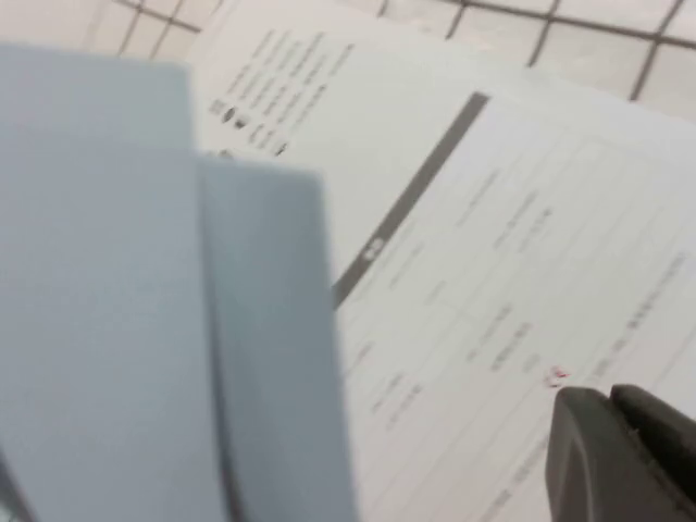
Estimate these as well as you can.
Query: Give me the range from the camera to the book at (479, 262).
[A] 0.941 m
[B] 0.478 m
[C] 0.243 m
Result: C
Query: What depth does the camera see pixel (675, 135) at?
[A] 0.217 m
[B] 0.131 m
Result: A
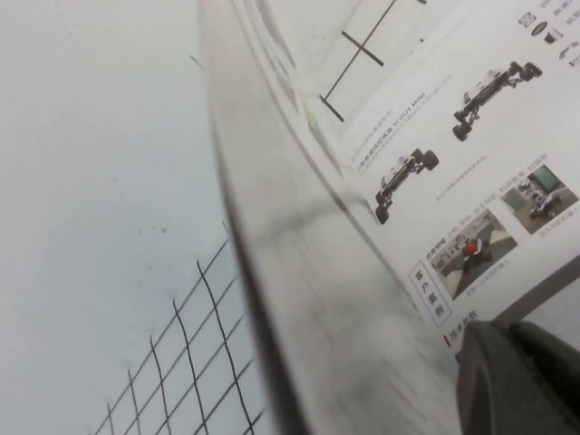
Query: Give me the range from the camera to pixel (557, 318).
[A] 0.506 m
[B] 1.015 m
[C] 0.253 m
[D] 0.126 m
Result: C
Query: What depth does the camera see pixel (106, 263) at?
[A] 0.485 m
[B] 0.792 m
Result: A
